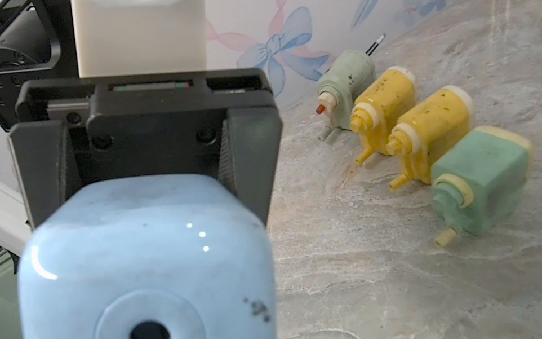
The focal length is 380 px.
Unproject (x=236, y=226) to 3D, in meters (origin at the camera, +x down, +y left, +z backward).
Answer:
(0.010, 0.007, -0.073)

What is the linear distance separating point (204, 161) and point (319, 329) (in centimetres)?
33.4

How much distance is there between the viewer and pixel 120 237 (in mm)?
66

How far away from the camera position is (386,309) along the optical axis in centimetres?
42.5

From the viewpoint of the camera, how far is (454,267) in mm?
441

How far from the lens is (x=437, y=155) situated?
0.497 meters

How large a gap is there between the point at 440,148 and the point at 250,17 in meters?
0.375

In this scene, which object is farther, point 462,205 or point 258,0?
point 258,0

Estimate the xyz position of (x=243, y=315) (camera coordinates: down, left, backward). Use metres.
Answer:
(0.026, 0.005, -0.071)

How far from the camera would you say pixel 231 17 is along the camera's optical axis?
68.6 cm

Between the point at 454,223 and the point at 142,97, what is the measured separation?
394 millimetres

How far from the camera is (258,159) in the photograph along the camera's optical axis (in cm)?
13.6

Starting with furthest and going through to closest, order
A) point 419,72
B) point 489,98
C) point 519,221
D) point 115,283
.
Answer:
point 419,72 → point 489,98 → point 519,221 → point 115,283

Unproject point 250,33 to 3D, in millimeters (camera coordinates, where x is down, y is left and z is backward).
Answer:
(-217, 44, -715)

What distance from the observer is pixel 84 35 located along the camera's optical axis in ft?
0.429

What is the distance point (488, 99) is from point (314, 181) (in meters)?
0.229

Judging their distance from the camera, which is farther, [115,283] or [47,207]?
[47,207]

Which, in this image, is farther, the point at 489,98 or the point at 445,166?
the point at 489,98

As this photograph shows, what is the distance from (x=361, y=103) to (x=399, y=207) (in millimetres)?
129

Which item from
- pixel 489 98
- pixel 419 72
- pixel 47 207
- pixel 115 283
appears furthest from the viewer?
pixel 419 72

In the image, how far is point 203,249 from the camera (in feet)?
0.225

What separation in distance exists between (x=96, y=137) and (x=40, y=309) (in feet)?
0.269

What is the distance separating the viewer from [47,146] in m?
0.116
